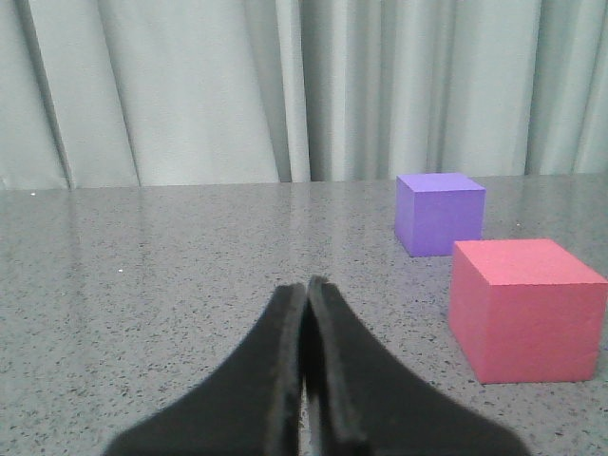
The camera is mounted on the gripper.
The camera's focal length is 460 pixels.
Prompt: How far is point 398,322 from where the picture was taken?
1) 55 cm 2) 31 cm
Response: 2

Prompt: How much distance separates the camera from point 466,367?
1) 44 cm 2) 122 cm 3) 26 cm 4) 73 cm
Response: 3

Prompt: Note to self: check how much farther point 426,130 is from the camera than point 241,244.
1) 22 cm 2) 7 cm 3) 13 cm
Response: 1

